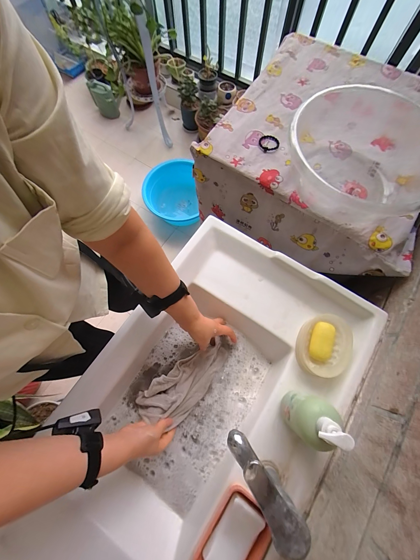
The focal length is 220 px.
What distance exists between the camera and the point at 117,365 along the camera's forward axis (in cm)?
53.4

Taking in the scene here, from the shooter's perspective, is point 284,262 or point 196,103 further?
point 196,103

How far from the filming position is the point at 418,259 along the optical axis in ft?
1.647

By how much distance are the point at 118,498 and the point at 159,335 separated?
32.4 cm

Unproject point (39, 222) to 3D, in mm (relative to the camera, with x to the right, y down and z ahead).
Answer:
(-151, -51, 197)

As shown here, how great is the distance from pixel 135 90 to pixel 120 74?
152 mm

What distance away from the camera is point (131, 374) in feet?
1.764

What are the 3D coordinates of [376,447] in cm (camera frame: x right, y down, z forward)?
(24.6, 24.9, 33.0)

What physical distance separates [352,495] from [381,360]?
0.733 feet

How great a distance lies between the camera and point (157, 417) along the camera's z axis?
0.479 m

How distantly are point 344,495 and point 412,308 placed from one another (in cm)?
34.5

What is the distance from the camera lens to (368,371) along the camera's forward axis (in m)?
0.437

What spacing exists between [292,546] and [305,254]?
0.531 meters

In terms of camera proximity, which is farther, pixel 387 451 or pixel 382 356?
pixel 382 356

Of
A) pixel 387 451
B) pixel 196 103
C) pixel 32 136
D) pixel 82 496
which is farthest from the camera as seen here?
pixel 196 103

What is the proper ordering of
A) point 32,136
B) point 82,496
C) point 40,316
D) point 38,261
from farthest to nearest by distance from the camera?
1. point 82,496
2. point 40,316
3. point 38,261
4. point 32,136

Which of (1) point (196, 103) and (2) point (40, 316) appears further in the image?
(1) point (196, 103)

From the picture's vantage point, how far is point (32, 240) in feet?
0.653

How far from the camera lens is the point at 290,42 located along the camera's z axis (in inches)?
26.83

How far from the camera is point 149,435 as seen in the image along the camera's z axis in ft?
1.347

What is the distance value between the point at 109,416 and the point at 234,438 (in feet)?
1.078

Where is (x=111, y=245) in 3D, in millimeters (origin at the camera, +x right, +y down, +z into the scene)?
(-141, -50, 320)

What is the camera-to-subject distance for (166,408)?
48.6 cm
